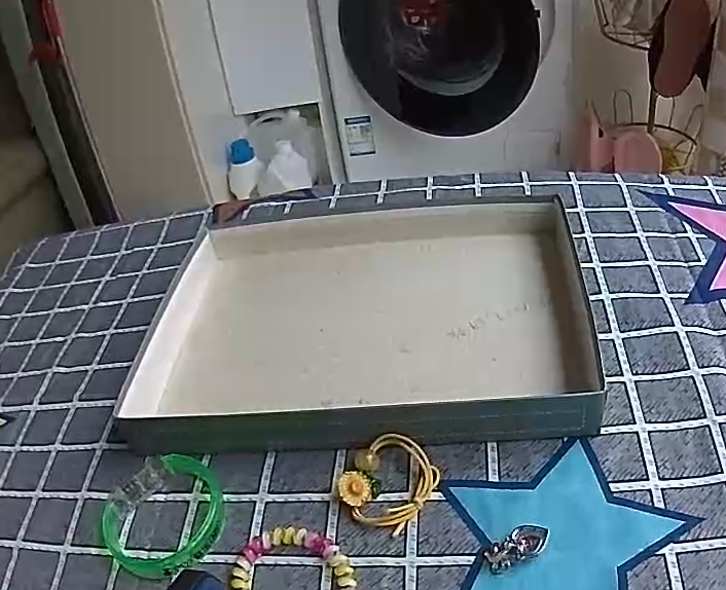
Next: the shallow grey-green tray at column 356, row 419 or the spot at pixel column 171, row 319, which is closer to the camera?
The shallow grey-green tray at column 356, row 419 is closer.
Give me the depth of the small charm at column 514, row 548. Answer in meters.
About 0.280 m.
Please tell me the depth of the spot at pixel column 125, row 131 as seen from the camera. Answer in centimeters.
I'd estimate 126.0 cm.
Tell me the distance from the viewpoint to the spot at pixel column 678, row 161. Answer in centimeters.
Estimated at 140.6 cm.
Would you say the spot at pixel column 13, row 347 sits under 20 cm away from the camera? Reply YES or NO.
NO
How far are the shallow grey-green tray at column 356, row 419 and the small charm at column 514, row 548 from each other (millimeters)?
I'd say 108 mm.
